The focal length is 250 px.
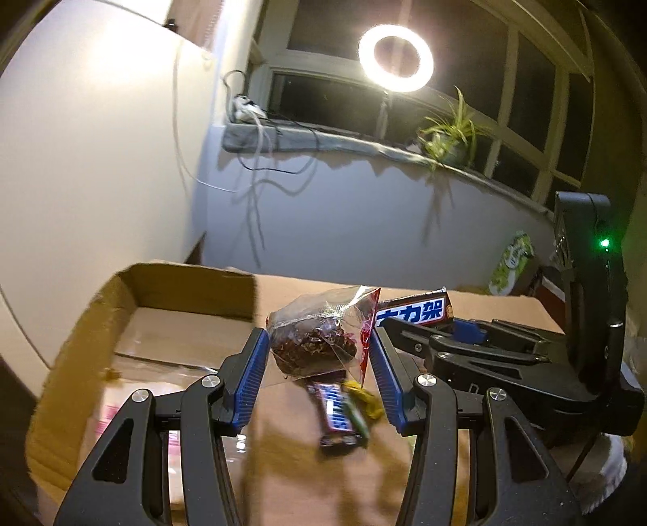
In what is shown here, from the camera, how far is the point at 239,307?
267mm

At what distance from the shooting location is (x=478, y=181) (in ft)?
2.24

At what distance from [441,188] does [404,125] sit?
2.636ft

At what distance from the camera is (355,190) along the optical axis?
2.266ft

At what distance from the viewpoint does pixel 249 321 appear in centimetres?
27.4

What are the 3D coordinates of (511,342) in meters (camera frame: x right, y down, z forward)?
(0.134, 0.052, 0.129)

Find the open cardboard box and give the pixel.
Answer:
[81,332]

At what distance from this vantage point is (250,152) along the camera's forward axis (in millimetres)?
598

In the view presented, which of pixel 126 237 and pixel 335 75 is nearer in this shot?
pixel 126 237

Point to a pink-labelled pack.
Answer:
[108,412]

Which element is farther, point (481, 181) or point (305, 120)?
point (305, 120)

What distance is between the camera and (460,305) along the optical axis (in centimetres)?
37.5

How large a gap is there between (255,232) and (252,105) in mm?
405

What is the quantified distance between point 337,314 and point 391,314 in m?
0.07

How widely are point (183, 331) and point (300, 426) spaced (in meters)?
0.16

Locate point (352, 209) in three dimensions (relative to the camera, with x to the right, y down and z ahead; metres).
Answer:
(0.099, -0.172, 0.720)

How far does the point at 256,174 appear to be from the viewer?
64.4 centimetres

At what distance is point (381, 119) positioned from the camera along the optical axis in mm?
1221

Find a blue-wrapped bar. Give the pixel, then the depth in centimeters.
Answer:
(336, 413), 18.4 centimeters

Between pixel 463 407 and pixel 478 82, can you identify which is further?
pixel 478 82
